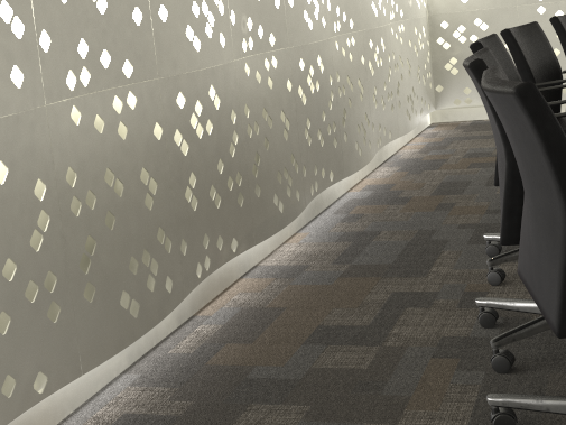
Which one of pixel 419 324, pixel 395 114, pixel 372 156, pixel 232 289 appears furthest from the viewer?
pixel 395 114

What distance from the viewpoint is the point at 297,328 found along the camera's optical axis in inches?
115

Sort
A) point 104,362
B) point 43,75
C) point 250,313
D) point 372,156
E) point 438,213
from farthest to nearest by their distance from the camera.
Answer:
point 372,156
point 438,213
point 250,313
point 104,362
point 43,75

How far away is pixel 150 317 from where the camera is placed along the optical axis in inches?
106

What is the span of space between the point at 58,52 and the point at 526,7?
15.5 feet

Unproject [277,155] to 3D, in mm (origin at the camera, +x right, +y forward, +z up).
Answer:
(-21, 3734, 216)

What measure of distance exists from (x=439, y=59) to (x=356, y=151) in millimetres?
2190

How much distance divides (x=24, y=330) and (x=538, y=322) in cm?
123

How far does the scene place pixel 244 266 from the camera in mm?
3566

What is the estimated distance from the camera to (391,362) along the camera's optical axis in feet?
8.43

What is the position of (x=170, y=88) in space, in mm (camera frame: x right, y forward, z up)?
(-327, 2879, 363)

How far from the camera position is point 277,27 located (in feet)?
12.5

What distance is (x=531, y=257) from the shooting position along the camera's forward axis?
6.29ft

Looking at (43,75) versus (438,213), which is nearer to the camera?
(43,75)

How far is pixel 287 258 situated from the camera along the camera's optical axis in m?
3.71

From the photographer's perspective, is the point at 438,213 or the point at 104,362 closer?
the point at 104,362

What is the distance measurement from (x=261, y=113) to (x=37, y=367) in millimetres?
1612

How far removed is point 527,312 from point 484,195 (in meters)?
1.80

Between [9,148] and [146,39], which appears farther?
[146,39]

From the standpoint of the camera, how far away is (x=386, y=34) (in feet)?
17.8

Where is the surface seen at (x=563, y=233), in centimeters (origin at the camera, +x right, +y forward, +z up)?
(48, 171, -4)

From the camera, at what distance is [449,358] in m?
2.56

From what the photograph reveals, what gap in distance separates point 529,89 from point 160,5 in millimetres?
1469
